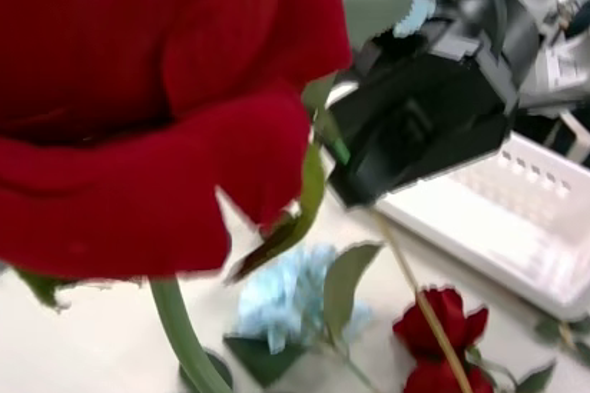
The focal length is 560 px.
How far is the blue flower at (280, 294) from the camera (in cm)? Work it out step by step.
Actual size ≈ 8.1 cm
Edge pixels: (244, 287), (322, 303)
Size in the image = √((322 − 244)² + (303 − 287)²) = 80 px
Depth = focal length × actual size ÷ size in the image = 560 × 8.1 ÷ 80 = 56.7 cm
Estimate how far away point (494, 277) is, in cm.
73.1
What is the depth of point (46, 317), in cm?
53.2
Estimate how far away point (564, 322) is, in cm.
71.4
